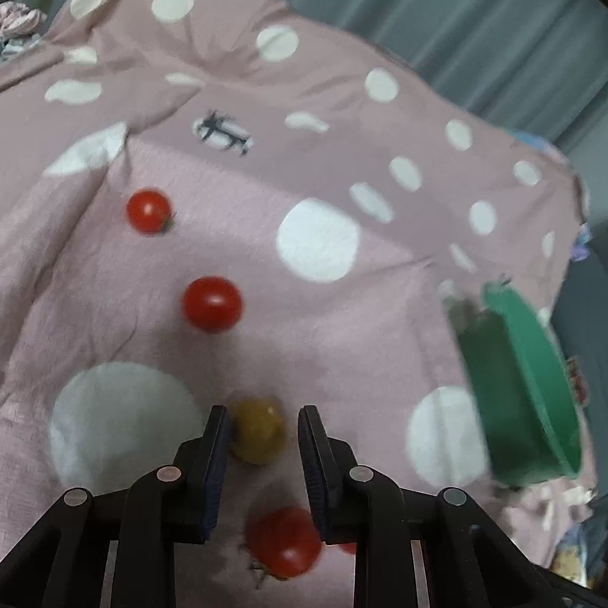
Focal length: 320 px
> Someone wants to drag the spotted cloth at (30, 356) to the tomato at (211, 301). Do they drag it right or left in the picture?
Right
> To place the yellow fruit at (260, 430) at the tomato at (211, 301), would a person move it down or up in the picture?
Up
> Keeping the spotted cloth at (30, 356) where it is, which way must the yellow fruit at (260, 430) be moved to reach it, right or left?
Left
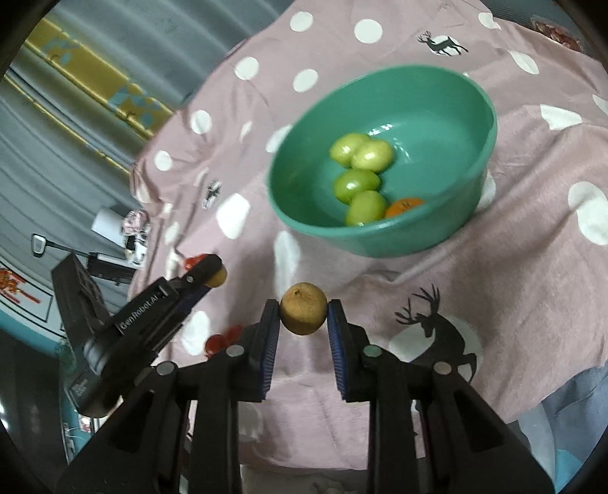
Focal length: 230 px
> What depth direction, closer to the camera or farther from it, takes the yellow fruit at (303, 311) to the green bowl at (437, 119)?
Farther
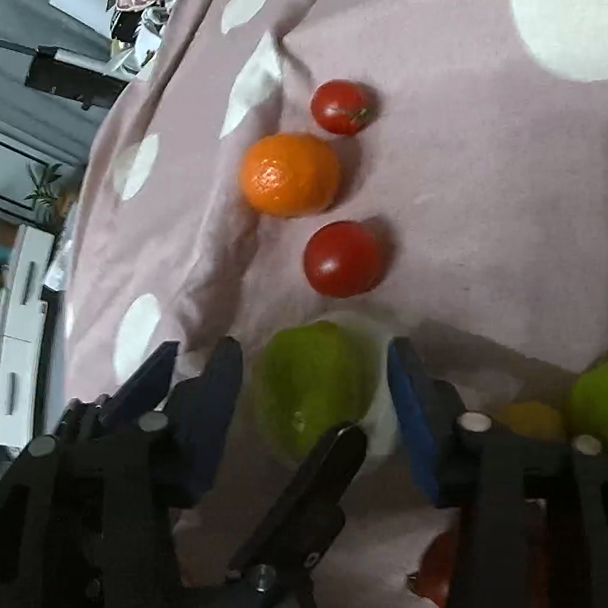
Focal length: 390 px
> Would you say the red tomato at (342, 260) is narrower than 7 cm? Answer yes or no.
Yes
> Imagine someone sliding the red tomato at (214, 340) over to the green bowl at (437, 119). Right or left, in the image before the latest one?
Right
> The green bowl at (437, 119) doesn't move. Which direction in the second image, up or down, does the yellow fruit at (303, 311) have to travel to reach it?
Up
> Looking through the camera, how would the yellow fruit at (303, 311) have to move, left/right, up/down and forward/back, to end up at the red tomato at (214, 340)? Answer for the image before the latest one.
Left by 10.6 cm; down by 7.7 cm; forward by 13.1 cm
